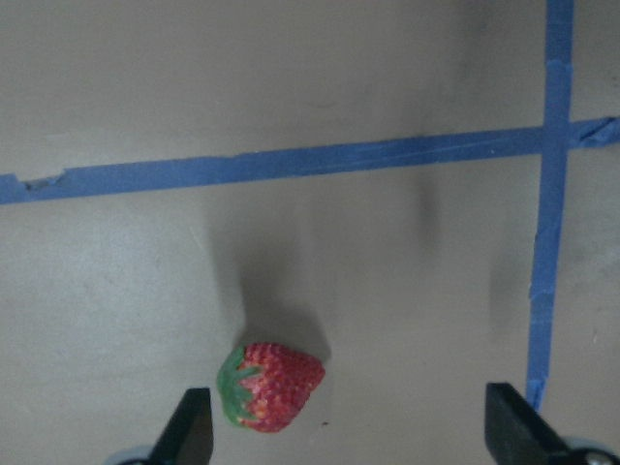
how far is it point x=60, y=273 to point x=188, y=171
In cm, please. 5.9 cm
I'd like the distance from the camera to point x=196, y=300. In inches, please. 6.6 in
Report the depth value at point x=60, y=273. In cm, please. 16.1 cm
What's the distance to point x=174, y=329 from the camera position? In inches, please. 6.7 in
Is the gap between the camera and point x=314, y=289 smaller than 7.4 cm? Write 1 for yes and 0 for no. 0
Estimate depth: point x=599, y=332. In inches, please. 7.4 in
